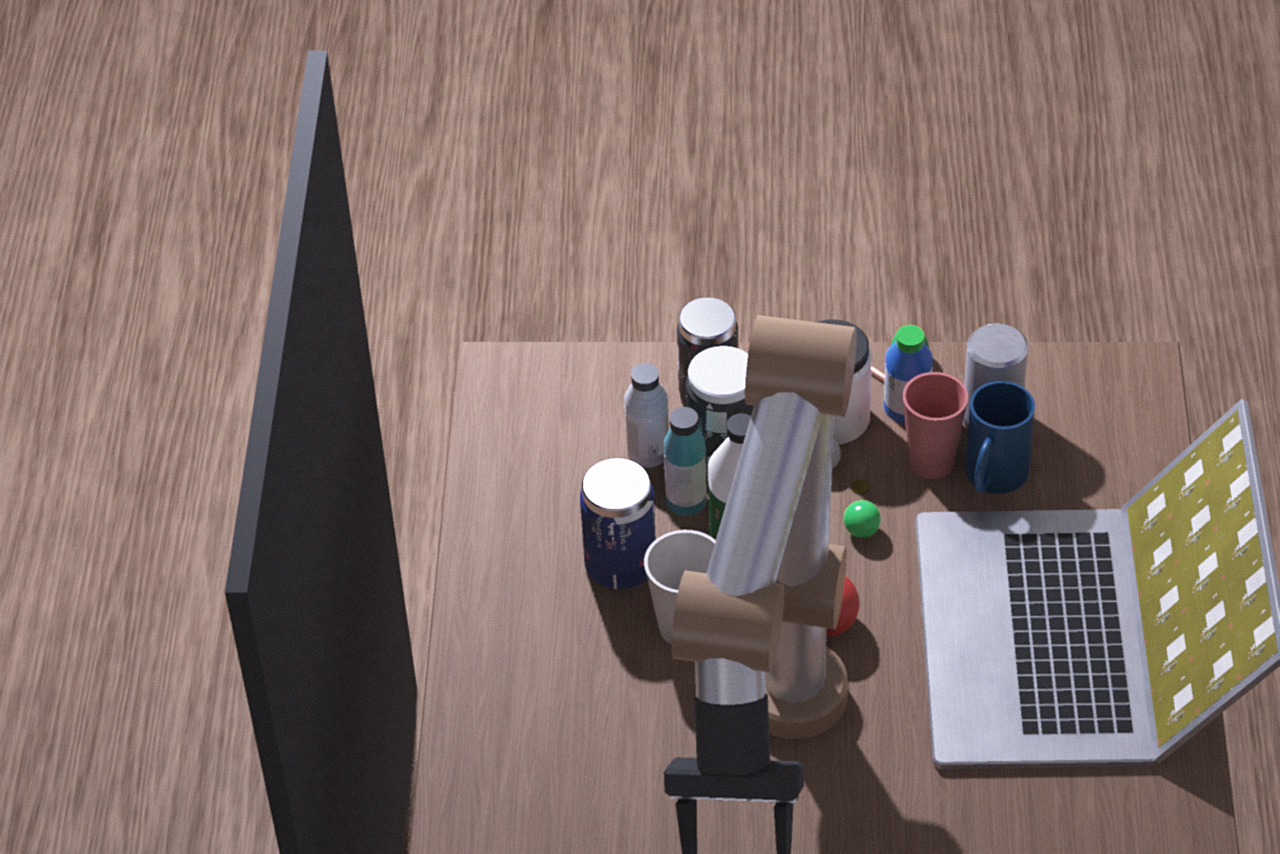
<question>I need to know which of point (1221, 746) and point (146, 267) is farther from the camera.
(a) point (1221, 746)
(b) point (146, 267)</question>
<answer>b</answer>
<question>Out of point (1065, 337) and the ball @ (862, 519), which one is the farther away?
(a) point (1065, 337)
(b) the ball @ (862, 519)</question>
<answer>a</answer>
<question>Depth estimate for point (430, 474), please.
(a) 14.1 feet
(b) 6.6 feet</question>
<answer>a</answer>
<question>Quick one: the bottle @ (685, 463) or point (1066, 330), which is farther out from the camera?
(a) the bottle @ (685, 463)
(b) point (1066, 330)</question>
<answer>b</answer>
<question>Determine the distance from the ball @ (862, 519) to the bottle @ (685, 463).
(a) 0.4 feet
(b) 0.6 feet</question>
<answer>b</answer>
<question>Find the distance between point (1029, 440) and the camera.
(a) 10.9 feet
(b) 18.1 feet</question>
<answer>a</answer>
